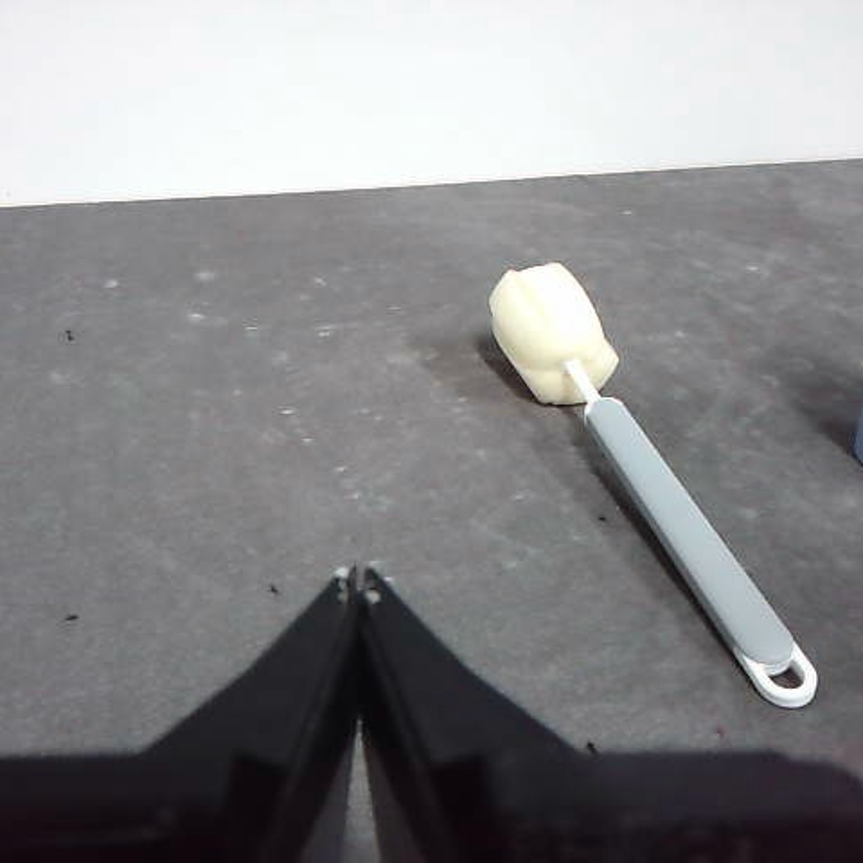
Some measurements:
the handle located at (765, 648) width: 2 cm
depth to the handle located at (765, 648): 27 cm
